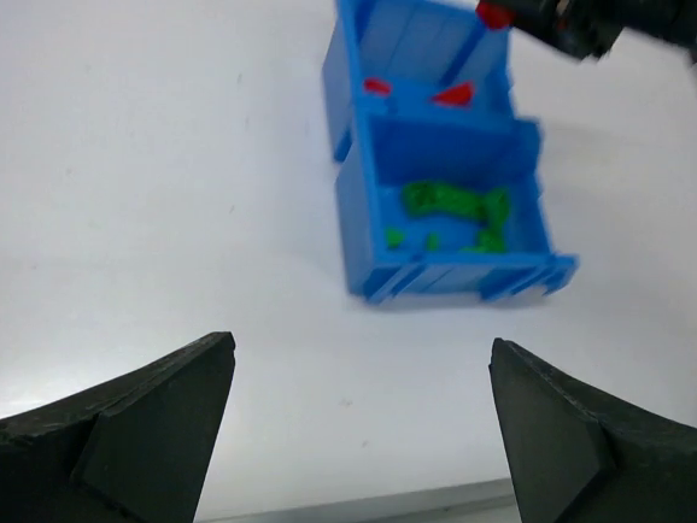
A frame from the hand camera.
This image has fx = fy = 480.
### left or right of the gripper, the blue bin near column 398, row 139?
right

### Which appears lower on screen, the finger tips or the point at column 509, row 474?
the point at column 509, row 474

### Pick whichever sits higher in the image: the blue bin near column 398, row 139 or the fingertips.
the blue bin near column 398, row 139

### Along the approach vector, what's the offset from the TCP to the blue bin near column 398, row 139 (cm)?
approximately 31.3 cm

